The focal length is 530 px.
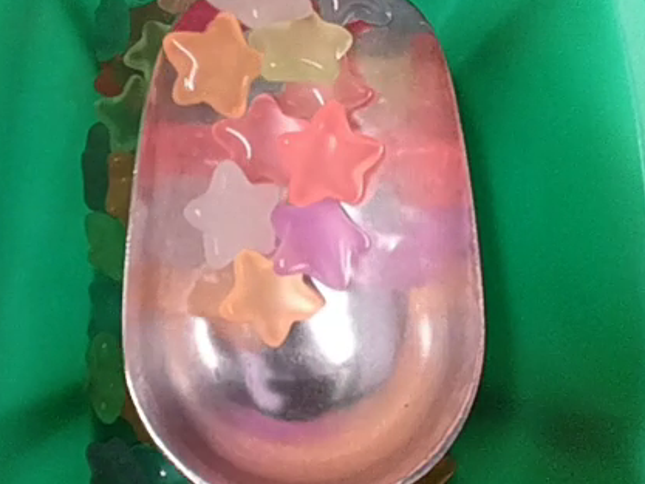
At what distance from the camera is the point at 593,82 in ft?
0.273

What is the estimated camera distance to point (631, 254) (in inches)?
2.95

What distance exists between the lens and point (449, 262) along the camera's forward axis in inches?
3.33

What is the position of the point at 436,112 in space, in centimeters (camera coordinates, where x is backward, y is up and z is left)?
(-9.3, 2.4, -2.1)

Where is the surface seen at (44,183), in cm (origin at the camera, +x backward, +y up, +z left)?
(-9.0, 1.2, 5.2)

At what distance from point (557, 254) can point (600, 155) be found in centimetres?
2.2

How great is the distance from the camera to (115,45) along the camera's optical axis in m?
0.119

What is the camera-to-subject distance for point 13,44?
73 millimetres

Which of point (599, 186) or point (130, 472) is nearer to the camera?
point (599, 186)

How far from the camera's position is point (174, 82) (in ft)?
0.297

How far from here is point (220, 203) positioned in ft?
0.283

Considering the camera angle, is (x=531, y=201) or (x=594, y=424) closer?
(x=594, y=424)

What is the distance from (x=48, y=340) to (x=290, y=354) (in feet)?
0.160

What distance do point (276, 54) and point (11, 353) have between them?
70 millimetres

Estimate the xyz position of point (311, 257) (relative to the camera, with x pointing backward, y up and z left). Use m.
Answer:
(-0.085, -0.002, 0.002)

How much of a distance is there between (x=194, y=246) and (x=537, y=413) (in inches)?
2.91

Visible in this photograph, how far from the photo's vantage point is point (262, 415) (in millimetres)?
79

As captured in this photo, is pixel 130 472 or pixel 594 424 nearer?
pixel 594 424

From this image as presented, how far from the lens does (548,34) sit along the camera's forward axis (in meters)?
0.095

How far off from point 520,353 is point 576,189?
0.121ft
